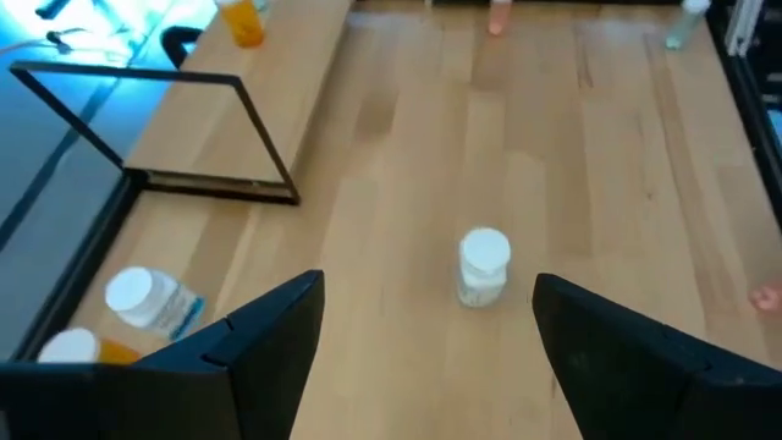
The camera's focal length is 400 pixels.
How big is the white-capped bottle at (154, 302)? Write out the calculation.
Physical size ≈ 8.7 cm
Opposite edges: (110, 280), (195, 323)
Size in the image = √((195 − 110)² + (323 − 280)²) = 95 px
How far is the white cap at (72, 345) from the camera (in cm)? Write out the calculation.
Physical size ≈ 4.5 cm
Opposite edges: (44, 345), (99, 345)
Size in the image = 99 − 44 = 55 px
Distance from the camera = focal length × physical size / size in the image = 400 × 4.5 / 55 = 32.7 cm
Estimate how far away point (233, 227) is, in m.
0.45
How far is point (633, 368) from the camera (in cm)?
6.7
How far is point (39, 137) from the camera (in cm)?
171.5
